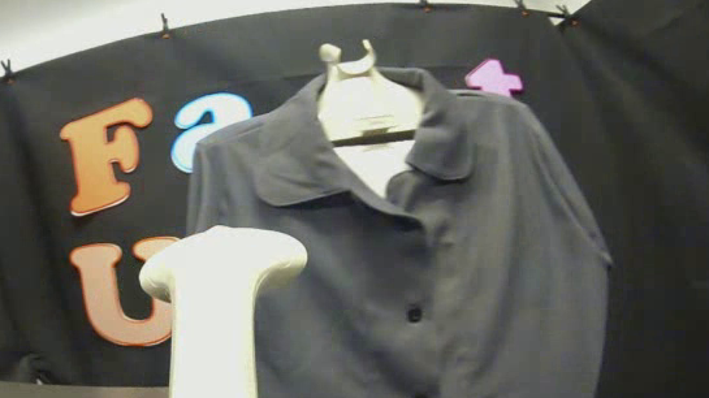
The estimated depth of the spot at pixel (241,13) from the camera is 58.7 in.
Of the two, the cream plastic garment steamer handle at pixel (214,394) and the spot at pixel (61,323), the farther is the spot at pixel (61,323).
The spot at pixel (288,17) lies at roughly 50.4 in from the camera.
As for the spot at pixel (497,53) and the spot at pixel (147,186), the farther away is the spot at pixel (497,53).
